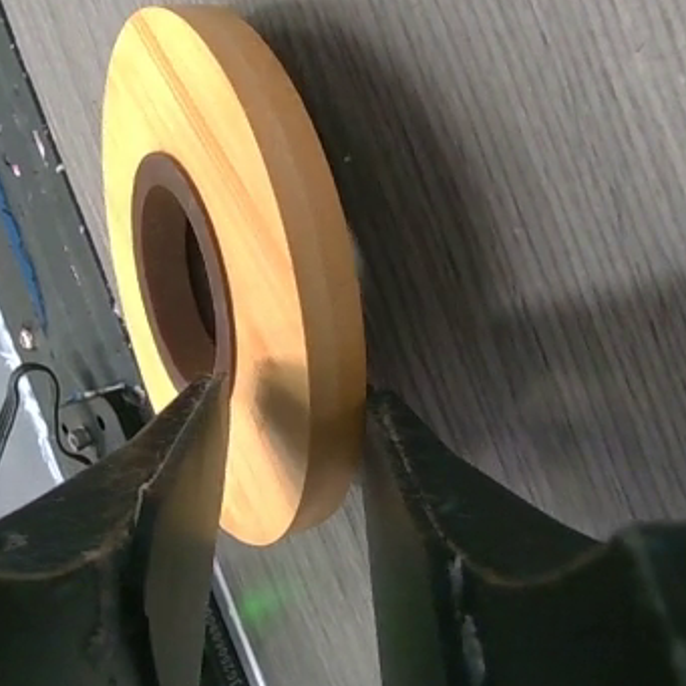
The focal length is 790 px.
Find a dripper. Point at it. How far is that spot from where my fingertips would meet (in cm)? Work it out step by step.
Where the fingertips would meet: at (289, 404), depth ≈ 14.9 cm
Dripper: at (262, 230), depth ≈ 13.4 cm
Forward = object depth - fingertip depth = 13.4 - 14.9 = -1.5 cm
Right of the fingertips ≈ -0.4 cm
Down from the fingertips ≈ -3.1 cm
Straight-line distance = √(forward² + right² + down²) = √((-1.5)² + (-0.4)² + (-3.1)²) = 3.5 cm
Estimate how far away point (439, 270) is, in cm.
15.9
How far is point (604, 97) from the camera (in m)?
0.12
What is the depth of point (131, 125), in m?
0.18
